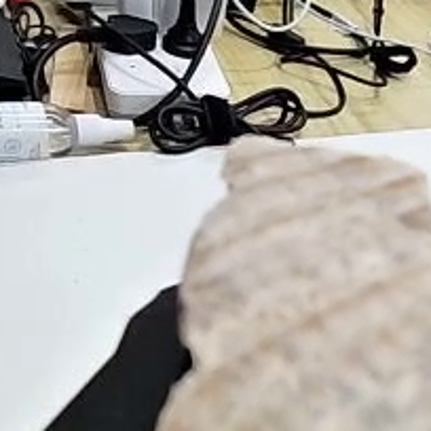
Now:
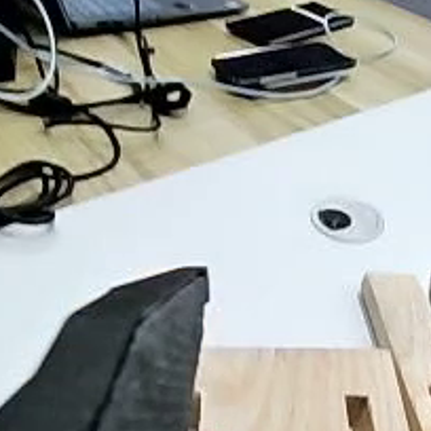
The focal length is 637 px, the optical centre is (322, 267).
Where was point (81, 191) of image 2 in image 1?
[309, 127]
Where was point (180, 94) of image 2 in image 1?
[407, 58]
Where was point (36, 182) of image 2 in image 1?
[277, 110]
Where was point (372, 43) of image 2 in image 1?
out of view
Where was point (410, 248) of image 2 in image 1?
out of view
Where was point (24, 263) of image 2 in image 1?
hidden
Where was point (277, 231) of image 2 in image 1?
out of view
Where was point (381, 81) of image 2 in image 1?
out of view
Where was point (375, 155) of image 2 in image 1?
out of view
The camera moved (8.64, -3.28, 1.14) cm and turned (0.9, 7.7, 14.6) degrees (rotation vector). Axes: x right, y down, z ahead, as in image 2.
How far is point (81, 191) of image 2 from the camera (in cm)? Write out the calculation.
Same point in image 1: (309, 127)
Lens distortion: small
Without the rotation = (309, 127) rotated by (-0.9, -7.7, -14.6) degrees = (189, 154)
Parallax in x = 189 - 81 = 108 px
Pixels from centre = 189 - 322 = -133 px
Depth = (focal length * move right - pixels from centre * move ahead) / parallax = (637 * 8.64 - (-133) * 1.14) / 108 = (5503.68 - (-151.62)) / 108 = 5655.3 / 108 = 52.4 cm
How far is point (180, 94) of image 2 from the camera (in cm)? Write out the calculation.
Same point in image 1: (407, 58)
Lens distortion: small
Without the rotation = (407, 58) rotated by (-0.9, -7.7, -14.6) degrees = (268, 66)
Parallax in x = 268 - 180 = 88 px
Pixels from centre = 268 - 322 = -54 px
Depth = (focal length * move right - pixels from centre * move ahead) / parallax = (637 * 8.64 - (-54) * 1.14) / 88 = (5503.68 - (-61.56)) / 88 = 5565.24 / 88 = 63.2 cm
